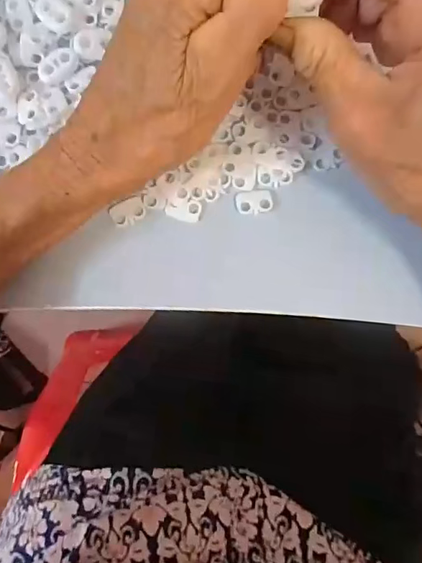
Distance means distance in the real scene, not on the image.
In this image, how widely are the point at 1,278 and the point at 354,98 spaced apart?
0.168 meters

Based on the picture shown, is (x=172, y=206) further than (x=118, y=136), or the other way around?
(x=172, y=206)

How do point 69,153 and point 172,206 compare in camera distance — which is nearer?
point 69,153

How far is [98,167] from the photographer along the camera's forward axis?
0.595 ft

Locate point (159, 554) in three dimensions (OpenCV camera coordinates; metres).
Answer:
(-0.035, 0.173, 0.322)

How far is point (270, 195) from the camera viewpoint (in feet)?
0.811

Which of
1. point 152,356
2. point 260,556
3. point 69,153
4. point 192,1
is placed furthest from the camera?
point 152,356

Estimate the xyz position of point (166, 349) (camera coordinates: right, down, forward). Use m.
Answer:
(-0.040, 0.057, 0.420)

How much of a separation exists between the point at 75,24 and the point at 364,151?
158 mm

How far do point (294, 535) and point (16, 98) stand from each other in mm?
318

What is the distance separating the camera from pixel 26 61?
0.761 feet

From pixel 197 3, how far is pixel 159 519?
30.7 cm

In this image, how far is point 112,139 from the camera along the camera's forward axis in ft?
0.579

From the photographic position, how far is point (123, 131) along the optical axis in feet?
0.572

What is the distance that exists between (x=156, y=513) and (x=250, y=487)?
6.5cm

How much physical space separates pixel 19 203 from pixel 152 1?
0.305 ft

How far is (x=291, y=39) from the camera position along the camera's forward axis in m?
0.182

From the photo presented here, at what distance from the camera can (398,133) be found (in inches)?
7.00

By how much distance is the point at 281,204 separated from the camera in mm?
248

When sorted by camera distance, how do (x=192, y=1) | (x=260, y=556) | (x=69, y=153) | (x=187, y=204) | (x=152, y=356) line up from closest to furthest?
(x=192, y=1)
(x=69, y=153)
(x=187, y=204)
(x=260, y=556)
(x=152, y=356)

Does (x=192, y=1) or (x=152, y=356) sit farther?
(x=152, y=356)

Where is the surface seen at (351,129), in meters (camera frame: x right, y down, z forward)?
(0.053, -0.058, 0.183)

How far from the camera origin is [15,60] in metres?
0.233
